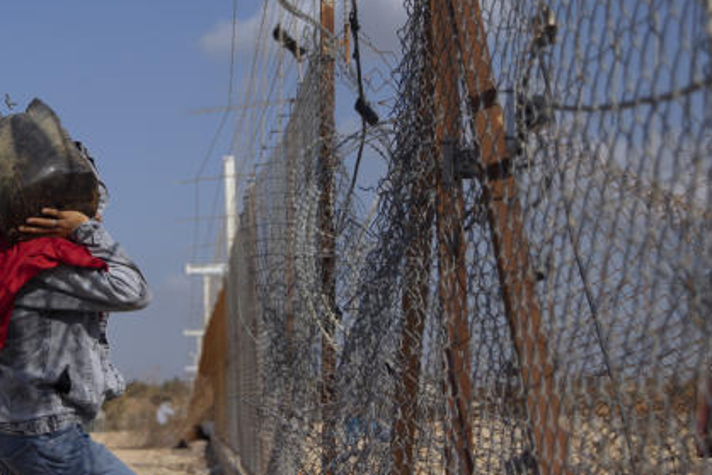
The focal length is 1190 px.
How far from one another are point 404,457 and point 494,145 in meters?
1.00

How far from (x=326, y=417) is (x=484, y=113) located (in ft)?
5.41

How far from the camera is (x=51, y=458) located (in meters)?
3.28

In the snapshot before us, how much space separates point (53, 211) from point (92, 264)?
0.19 meters

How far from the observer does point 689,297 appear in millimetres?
1669

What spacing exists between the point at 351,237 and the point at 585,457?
187 cm

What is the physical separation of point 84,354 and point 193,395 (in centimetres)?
1075

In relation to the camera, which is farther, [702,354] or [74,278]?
[74,278]

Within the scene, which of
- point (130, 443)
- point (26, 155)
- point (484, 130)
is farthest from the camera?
point (130, 443)

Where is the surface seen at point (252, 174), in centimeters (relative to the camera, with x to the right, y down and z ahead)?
(-52, -32, 596)

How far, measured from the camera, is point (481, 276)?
7.83ft

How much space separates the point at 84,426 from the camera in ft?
11.1

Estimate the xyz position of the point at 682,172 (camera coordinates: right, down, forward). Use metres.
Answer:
(0.41, -0.08, 1.61)

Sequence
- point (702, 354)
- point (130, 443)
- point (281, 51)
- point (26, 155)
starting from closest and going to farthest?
point (702, 354)
point (26, 155)
point (281, 51)
point (130, 443)

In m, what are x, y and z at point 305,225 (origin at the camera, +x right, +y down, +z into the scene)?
(-0.18, -0.04, 4.32)

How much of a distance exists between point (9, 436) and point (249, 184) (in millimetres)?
3276

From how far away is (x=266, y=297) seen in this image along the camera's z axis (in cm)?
523

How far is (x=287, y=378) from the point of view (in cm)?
464

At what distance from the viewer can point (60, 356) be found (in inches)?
130

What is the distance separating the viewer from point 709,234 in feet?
5.19

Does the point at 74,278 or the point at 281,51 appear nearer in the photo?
the point at 74,278

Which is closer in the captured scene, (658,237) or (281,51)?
(658,237)

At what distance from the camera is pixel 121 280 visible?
336cm
